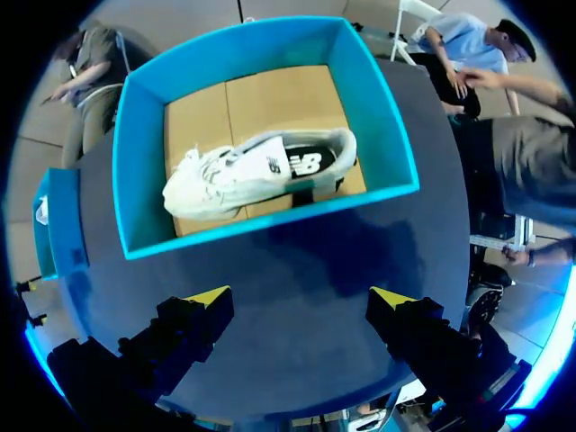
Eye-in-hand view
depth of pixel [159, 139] ~26.4 cm.
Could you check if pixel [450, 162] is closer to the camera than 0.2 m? No.
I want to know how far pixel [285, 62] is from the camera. ~27.1 cm.
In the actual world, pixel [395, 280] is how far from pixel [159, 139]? ~54.8 cm.
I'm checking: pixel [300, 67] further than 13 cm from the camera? Yes.
